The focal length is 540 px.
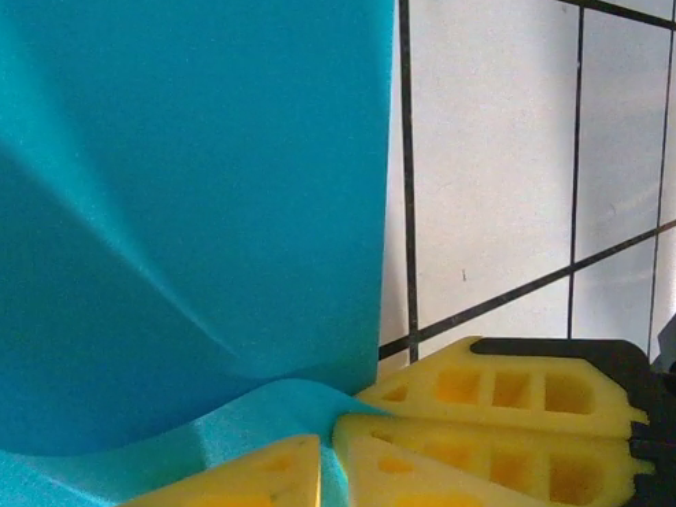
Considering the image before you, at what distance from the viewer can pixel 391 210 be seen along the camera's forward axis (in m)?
0.141

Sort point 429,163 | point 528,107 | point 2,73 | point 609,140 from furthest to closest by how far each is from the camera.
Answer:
point 609,140 → point 528,107 → point 429,163 → point 2,73

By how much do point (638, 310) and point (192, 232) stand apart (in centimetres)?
25.7

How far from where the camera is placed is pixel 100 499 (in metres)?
0.092

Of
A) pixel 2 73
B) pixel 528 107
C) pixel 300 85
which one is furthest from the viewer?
pixel 528 107

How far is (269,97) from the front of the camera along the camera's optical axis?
0.362 feet

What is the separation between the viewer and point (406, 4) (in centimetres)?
13.6

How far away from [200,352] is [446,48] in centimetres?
10.4

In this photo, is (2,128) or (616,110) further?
(616,110)

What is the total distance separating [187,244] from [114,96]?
0.029 meters

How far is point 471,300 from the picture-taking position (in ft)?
0.563

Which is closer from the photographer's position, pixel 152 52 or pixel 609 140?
pixel 152 52

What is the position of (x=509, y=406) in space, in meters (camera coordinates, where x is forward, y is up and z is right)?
(0.127, -0.036, 0.040)

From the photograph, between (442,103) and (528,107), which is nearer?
(442,103)

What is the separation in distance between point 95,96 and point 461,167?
0.105 meters

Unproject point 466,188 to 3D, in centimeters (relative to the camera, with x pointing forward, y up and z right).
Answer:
(16.3, 1.9, 3.8)

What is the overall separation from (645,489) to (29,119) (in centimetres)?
12.3

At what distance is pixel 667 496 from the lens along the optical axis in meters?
0.098

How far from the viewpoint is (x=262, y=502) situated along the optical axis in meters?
0.070

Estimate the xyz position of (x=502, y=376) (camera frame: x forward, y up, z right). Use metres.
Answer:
(0.126, -0.028, 0.038)

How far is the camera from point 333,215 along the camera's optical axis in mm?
126

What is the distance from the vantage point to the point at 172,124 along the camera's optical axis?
0.097m

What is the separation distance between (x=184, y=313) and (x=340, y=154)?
5.1 centimetres
